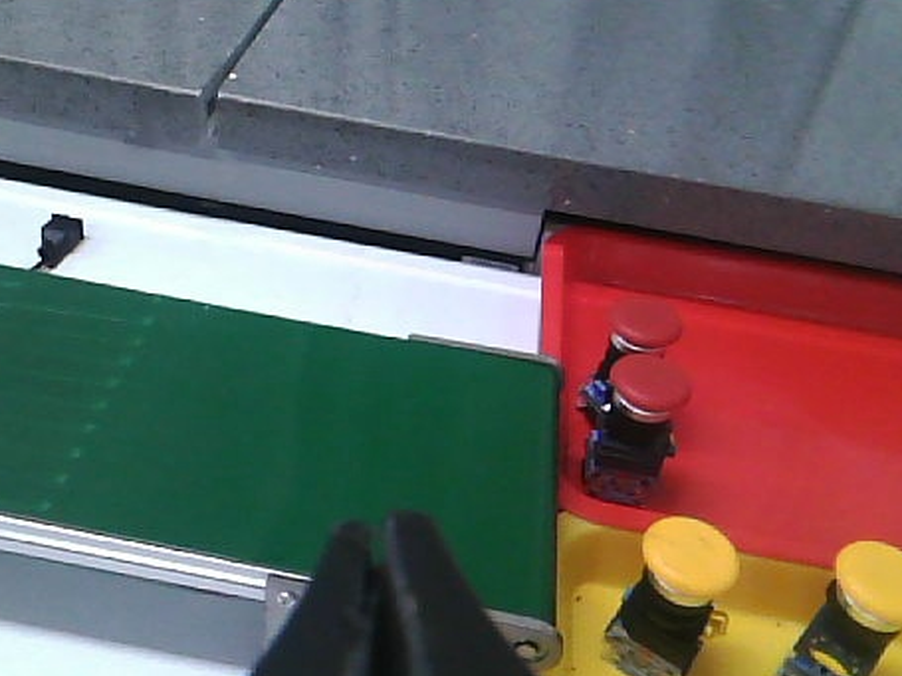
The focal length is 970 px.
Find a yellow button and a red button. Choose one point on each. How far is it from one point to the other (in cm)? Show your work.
Yellow button: pixel (690, 558), depth ≈ 38.3 cm
Red button: pixel (647, 322), depth ≈ 49.8 cm
Difference across the image ≈ 9.4 cm
Depth difference = 49.8 − 38.3 = 11.5 cm
Distance = √(difference across the image² + depth difference²) = √(9.4² + 11.5²) = 14.9 cm
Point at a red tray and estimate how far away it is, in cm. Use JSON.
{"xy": [849, 415], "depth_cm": 57.2}
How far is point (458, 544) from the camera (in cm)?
39.0
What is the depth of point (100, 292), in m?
0.485
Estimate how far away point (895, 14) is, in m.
0.867
